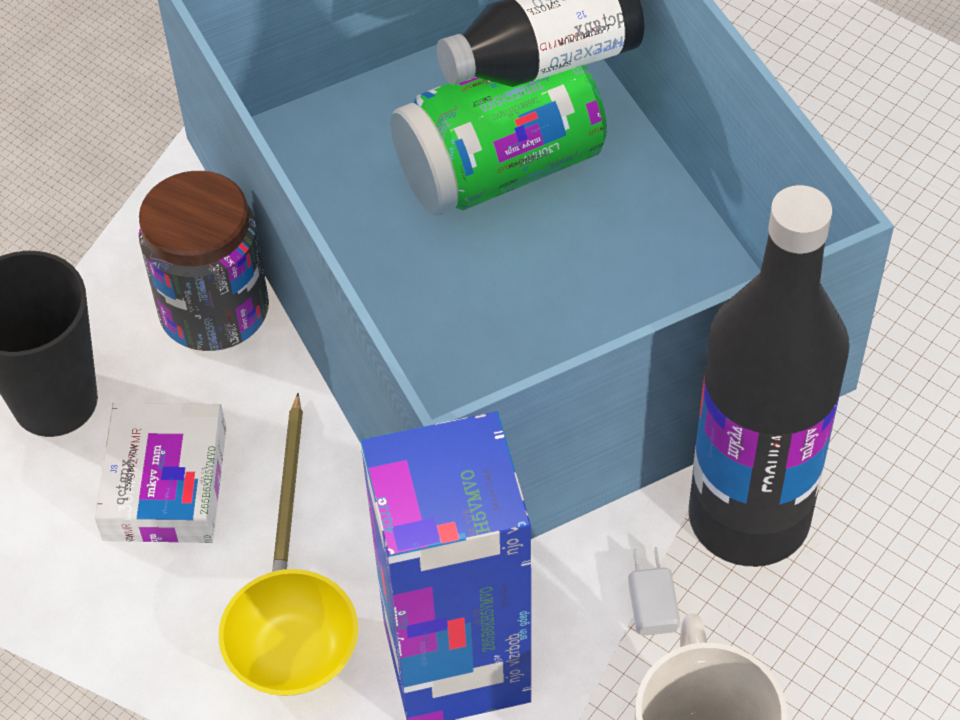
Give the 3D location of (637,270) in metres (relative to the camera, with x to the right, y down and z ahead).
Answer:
(0.105, -0.060, 1.387)

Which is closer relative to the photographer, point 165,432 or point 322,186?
point 165,432

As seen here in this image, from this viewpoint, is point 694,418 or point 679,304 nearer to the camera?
point 694,418

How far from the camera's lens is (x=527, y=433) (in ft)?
3.849

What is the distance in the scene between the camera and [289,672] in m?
1.224

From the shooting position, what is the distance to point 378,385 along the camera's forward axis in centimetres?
119.1

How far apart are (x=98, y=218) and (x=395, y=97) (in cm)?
87.9

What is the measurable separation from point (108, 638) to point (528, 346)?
12.93 inches

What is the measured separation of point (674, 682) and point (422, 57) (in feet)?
1.814

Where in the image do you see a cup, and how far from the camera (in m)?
[53,370], 1.256 m

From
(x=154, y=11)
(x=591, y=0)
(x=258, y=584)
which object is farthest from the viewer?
(x=154, y=11)

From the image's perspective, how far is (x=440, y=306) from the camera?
4.506 ft

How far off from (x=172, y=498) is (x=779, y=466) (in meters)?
0.370

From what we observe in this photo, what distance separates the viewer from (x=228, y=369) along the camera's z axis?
1352 mm

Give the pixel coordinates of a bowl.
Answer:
(288,632)

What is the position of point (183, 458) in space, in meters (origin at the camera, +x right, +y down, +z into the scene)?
(-0.183, 0.061, 1.280)

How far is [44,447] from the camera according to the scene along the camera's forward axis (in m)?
1.321

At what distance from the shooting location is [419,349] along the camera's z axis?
1354 mm

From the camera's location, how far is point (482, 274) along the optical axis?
1388 mm
